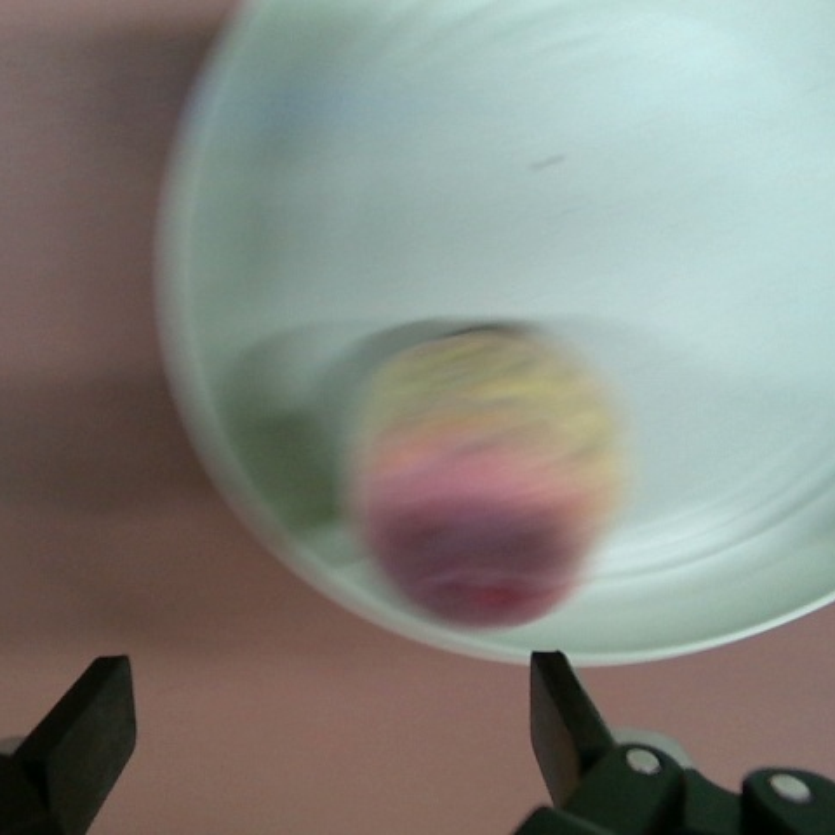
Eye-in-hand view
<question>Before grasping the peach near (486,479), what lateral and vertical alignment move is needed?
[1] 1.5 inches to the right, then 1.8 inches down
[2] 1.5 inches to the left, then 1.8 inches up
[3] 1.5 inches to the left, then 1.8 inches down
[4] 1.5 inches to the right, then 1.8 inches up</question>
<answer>[4]</answer>
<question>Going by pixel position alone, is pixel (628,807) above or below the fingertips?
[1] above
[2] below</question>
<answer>[2]</answer>
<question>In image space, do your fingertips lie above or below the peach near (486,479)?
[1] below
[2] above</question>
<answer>[1]</answer>
